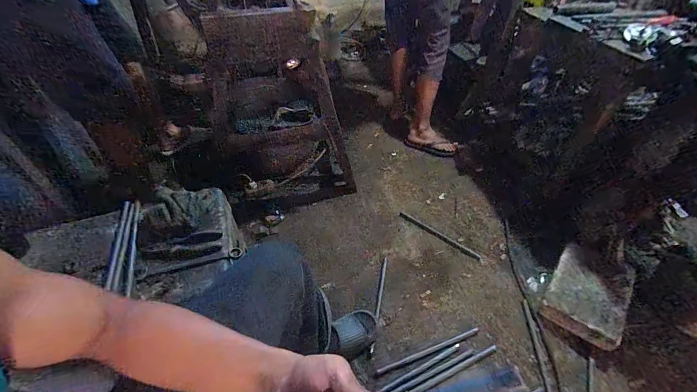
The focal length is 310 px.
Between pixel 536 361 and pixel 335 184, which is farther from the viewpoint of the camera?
pixel 335 184

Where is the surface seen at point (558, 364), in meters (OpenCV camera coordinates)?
(0.602, 0.485, 0.895)

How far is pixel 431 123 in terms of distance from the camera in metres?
1.586

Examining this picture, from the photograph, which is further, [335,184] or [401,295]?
[335,184]

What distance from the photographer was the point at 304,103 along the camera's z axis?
129.4 cm

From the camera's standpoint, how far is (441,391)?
82.9cm

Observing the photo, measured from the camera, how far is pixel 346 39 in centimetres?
232.4

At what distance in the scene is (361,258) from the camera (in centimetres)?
114.1

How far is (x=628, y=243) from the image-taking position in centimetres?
103.3

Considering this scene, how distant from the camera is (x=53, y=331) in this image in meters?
0.278

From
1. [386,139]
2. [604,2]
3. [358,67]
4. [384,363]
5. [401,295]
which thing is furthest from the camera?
[358,67]

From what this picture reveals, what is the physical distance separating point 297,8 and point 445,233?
919 mm

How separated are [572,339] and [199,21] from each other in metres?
1.577

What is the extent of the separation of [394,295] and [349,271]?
6.84 inches

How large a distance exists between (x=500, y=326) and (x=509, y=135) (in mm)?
819

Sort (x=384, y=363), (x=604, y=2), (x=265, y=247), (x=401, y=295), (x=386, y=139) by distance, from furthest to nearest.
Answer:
(x=386, y=139)
(x=604, y=2)
(x=401, y=295)
(x=384, y=363)
(x=265, y=247)

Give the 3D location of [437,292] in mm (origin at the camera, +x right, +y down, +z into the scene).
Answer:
(300, 325, 1050)

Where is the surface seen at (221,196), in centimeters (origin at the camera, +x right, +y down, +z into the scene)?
(-33.2, 0.2, 81.4)

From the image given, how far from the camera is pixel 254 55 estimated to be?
3.425 ft

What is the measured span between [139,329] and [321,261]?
76.2 cm

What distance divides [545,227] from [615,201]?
23.0 centimetres

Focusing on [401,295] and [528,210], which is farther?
[528,210]

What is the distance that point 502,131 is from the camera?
4.577 ft
